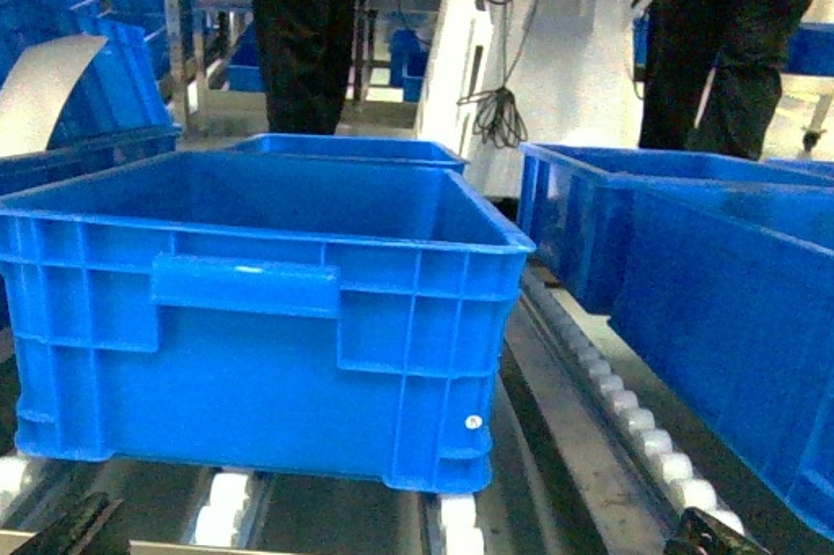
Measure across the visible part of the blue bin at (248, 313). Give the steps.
Actual size ≈ 29.6 cm
Endpoints: (9, 292), (502, 336)
Size in the image = √((502 − 9)² + (336 − 292)²) = 495 px
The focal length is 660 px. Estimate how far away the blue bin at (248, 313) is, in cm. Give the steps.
Depth = focal length × actual size / size in the image = 660 × 29.6 / 495 = 39.5 cm
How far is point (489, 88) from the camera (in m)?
1.475
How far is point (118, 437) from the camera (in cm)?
42.4
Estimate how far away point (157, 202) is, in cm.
66.9
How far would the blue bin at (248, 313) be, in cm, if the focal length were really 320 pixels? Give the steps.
Depth = focal length × actual size / size in the image = 320 × 29.6 / 495 = 19.1 cm
